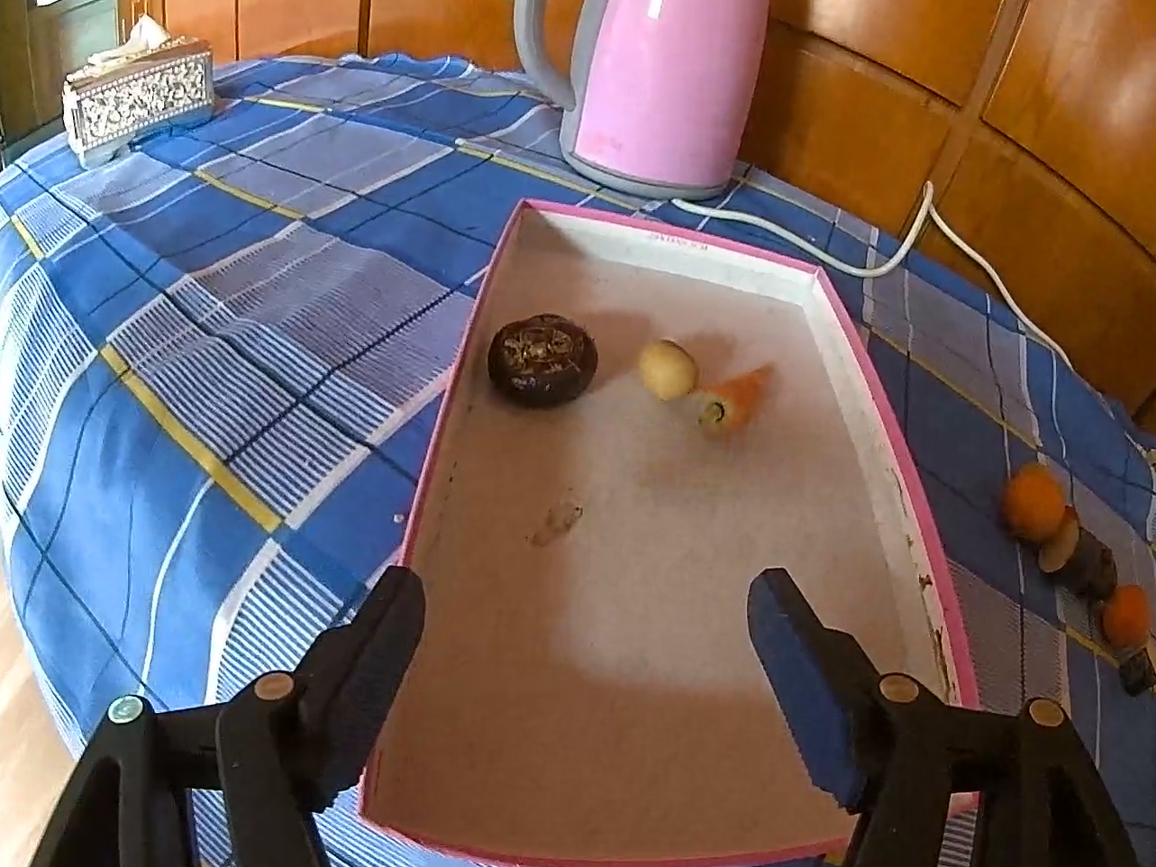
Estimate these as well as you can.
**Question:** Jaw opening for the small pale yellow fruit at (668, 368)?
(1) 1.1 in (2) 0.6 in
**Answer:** (1) 1.1 in

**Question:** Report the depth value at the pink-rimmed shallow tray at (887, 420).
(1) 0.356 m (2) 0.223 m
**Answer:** (2) 0.223 m

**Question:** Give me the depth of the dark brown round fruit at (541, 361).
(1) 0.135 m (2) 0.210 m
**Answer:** (2) 0.210 m

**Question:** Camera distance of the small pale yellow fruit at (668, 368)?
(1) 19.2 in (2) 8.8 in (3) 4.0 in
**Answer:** (2) 8.8 in

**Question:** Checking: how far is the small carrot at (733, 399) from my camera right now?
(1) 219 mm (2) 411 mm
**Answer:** (1) 219 mm

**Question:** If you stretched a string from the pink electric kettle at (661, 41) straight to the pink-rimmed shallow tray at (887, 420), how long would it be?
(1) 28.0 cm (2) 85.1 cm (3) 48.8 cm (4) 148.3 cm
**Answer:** (1) 28.0 cm

